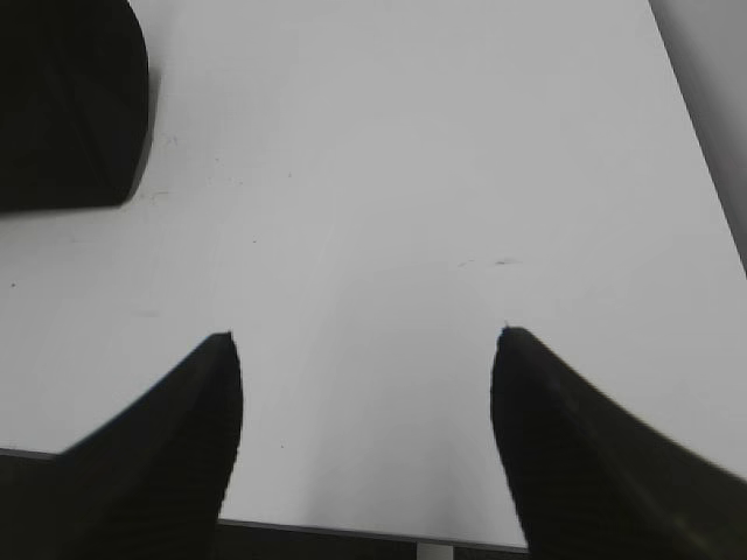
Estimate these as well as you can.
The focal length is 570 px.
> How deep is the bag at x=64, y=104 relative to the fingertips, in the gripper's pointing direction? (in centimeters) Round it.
24 cm.
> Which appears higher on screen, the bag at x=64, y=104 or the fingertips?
The bag at x=64, y=104.
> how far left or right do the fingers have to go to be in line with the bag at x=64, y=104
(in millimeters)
168 mm to the left.
